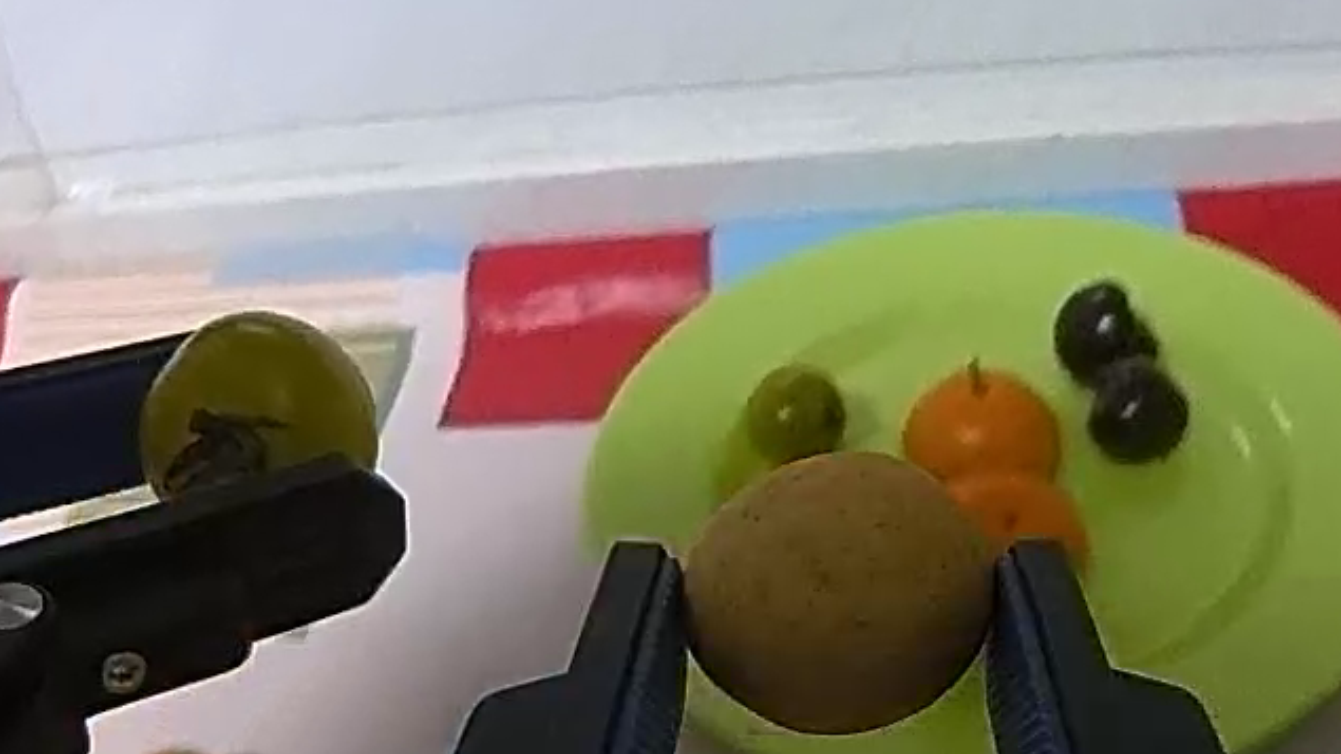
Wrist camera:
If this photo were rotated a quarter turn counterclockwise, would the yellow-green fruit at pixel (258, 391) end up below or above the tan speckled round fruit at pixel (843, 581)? below
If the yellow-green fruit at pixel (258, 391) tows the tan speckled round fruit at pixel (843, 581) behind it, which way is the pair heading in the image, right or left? left
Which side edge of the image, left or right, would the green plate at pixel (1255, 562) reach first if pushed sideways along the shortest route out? right
